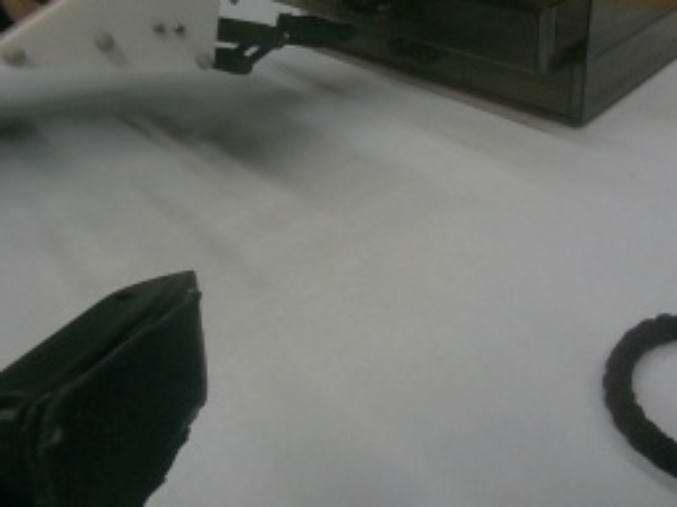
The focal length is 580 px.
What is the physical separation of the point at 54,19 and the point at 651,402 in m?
0.232

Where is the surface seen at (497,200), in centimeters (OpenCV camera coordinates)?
(7.1, -2.4, 25.0)

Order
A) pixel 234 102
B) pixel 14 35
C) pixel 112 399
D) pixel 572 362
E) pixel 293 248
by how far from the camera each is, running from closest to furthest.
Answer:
pixel 112 399 → pixel 572 362 → pixel 14 35 → pixel 293 248 → pixel 234 102

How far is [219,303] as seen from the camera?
233 mm

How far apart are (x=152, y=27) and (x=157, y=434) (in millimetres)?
190

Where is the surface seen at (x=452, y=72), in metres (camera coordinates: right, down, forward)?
(0.067, -0.105, 0.332)

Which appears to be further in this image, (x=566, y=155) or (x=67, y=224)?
(x=67, y=224)

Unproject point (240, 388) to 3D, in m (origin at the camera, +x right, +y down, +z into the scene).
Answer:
(-0.032, 0.045, 0.198)

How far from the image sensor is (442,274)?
0.723ft

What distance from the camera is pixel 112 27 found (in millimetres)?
223

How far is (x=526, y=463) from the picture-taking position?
15.5 cm

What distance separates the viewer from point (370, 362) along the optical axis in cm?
19.5

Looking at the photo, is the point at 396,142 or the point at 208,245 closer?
the point at 208,245

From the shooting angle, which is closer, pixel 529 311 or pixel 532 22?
pixel 529 311

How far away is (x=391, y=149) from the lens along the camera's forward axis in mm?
298

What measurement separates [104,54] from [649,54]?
0.267 m

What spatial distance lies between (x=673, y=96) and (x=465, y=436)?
23.7cm

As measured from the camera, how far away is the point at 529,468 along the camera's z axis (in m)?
0.154

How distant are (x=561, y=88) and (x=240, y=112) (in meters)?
0.190

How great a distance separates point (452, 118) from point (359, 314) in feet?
0.492

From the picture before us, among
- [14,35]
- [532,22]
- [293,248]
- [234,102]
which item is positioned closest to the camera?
[14,35]

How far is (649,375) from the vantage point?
167 millimetres

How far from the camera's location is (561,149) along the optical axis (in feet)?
0.889
